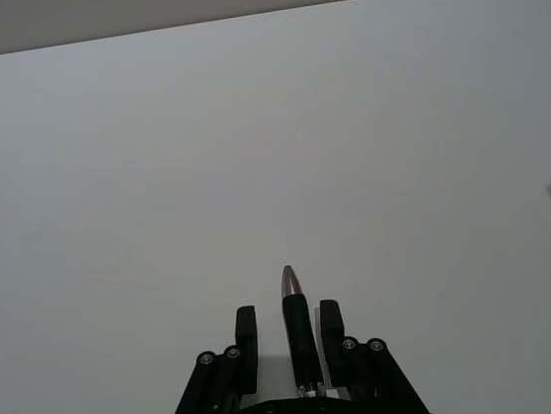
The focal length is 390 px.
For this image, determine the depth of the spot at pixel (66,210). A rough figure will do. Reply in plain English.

It's 201 millimetres away.

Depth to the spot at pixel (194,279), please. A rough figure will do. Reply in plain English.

Somewhere near 188 millimetres.

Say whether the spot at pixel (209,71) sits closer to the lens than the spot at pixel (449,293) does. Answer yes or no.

no

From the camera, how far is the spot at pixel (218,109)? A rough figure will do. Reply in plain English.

Its depth is about 240 millimetres.

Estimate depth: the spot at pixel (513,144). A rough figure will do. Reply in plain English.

I'd say 232 millimetres.

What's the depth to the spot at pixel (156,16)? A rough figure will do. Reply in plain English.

Somewhere near 270 millimetres.

